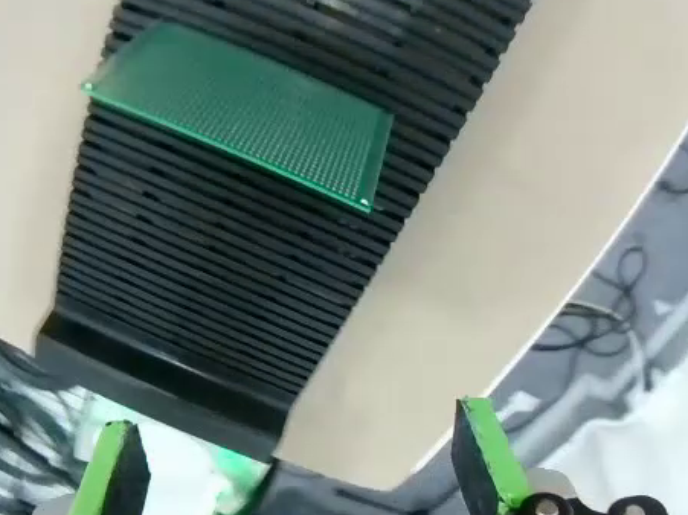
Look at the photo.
(1) Estimate how far from the lens the BCB at pixel x=241, y=116 is.
Solution: 20.9 centimeters.
(2) What is the distance between the camera and the point at x=200, y=44?
Solution: 23.4 centimeters.
(3) closer to camera: the point at x=623, y=8 or the point at x=128, y=441?
Solution: The point at x=128, y=441.
(4) What's the distance from my viewpoint to the point at x=650, y=294?
Solution: 142.1 centimeters.
(5) depth from camera for the point at x=235, y=20
Solution: 23.7 centimeters.
